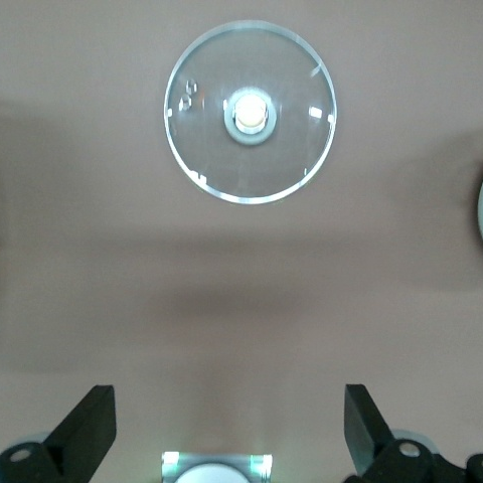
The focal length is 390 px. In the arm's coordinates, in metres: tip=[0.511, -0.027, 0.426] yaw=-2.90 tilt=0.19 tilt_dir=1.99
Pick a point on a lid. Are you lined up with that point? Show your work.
Lid: at (250, 113)
Spot straight below the gripper: (238, 209)
Error right in the image ≈ 0.020 m
Error up in the image ≈ 0.133 m
Image right, in the arm's axes = (cos(yaw), sin(yaw)) = (cos(-2.90), sin(-2.90)) = (-0.971, -0.239)
Image up, in the arm's axes = (-sin(yaw), cos(yaw)) = (0.239, -0.971)
Move = error right · image right + error up · image up = 0.020 · (-0.971, -0.239) + 0.133 · (0.239, -0.971) = (0.012, -0.134) m
Target = tip + move = (0.511, -0.027) + (0.012, -0.134) = (0.523, -0.161) m
Distance to move = √(0.012² + (-0.134)²) = 0.135 m
Lined up (within 0.02 m)? 0.135 ≥ 0.02, so no
